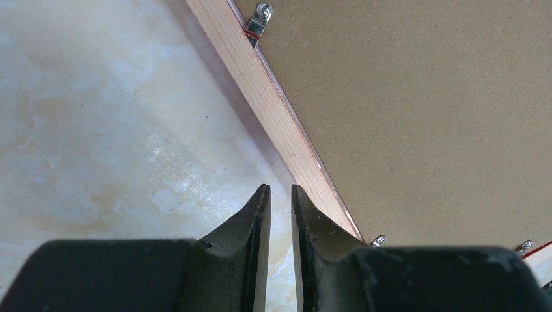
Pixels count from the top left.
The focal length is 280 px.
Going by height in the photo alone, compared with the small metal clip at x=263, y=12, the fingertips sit lower.
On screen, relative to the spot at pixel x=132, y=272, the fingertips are higher.
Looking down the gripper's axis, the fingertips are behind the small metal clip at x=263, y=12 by 58 mm.
